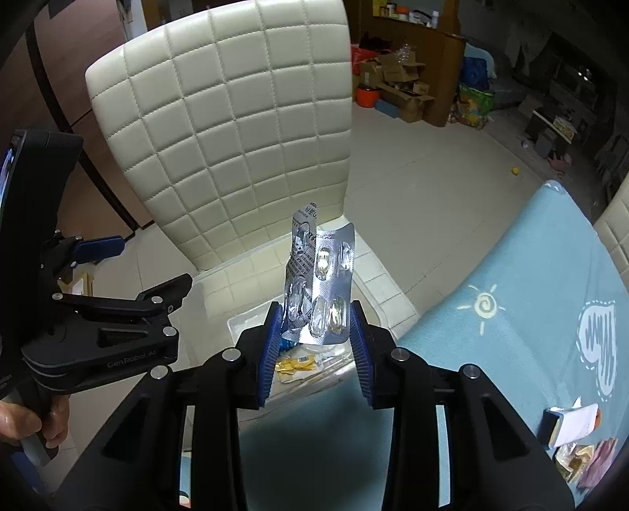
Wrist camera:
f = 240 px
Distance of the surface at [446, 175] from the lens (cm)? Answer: 134.8 cm, roughly.
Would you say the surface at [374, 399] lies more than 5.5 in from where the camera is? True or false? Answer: false
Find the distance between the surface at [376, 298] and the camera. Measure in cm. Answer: Around 49.4 cm.
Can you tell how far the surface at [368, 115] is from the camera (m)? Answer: Somewhere near 1.745 m.
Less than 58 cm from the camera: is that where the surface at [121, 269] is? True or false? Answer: false
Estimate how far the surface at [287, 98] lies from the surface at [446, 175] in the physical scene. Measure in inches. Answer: Somewhere around 55.2 in.
